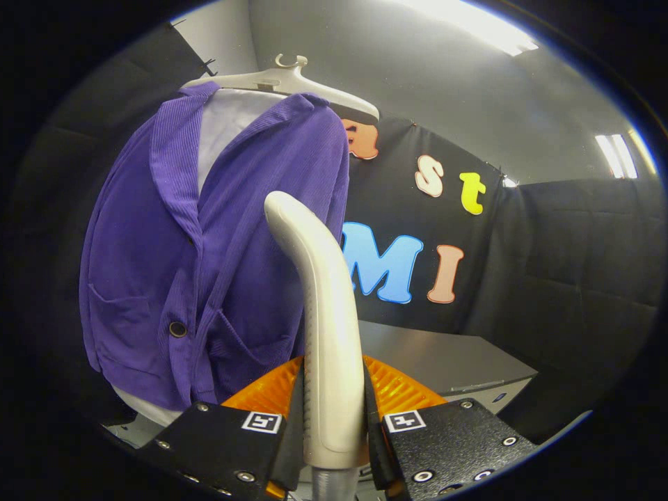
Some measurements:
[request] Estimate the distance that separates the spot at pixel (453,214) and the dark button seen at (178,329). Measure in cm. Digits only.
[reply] 109.3
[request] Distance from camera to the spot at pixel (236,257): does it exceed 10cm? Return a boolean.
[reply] True
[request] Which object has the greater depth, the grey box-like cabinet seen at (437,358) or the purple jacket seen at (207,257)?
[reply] grey box-like cabinet
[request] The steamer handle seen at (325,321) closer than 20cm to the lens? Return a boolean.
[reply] True
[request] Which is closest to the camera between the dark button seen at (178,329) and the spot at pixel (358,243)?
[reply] dark button seen at (178,329)
